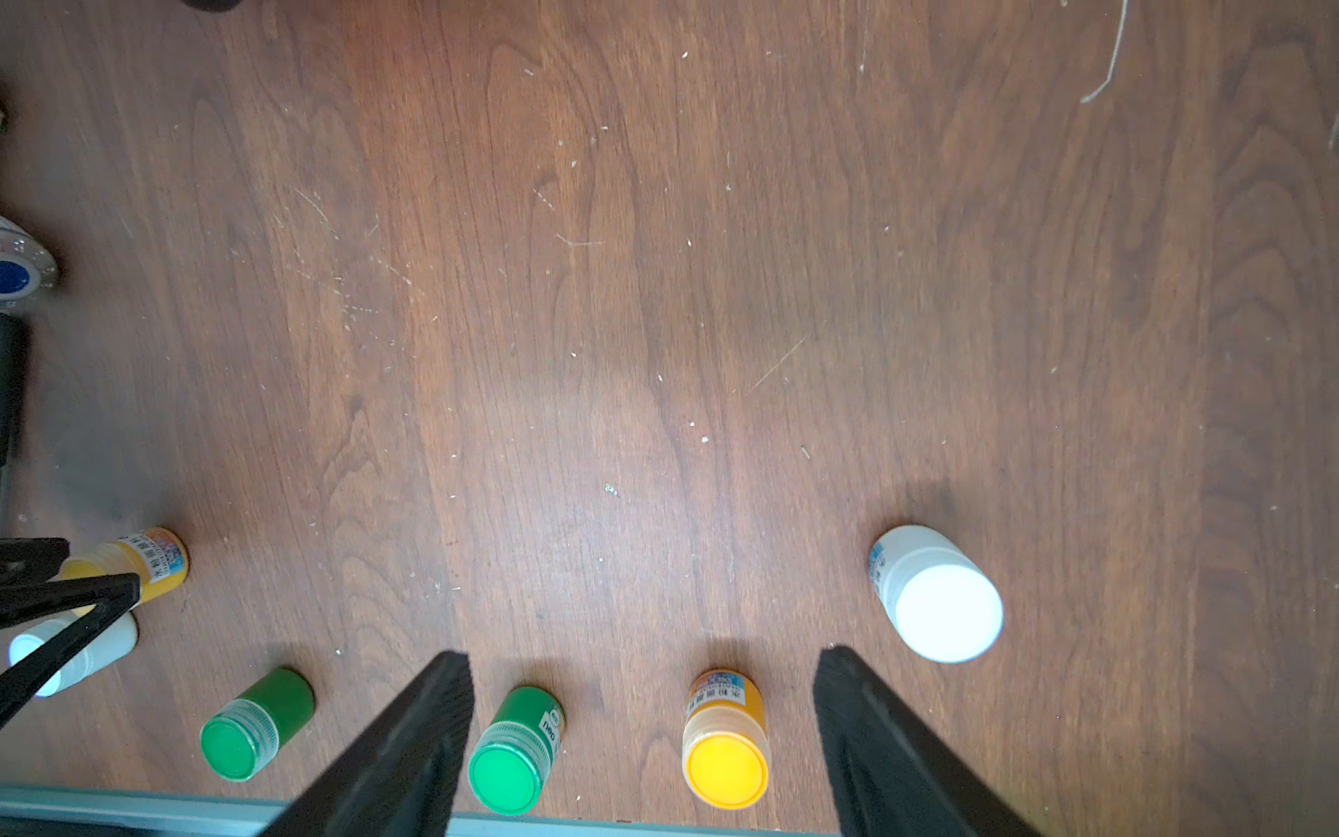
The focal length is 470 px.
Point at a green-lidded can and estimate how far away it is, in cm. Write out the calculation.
Location: (513, 757)
Edges: (482, 734), (552, 765)
Apparent span = sqrt((552 - 482)^2 + (765 - 734)^2) = 77 px
True span ≈ 3.2 cm
Depth = focal length * true span / apparent span = 470 * 3.2 / 77 = 19.5 cm
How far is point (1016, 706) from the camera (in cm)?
18.8
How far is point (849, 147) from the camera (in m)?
0.168
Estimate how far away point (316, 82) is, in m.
0.200
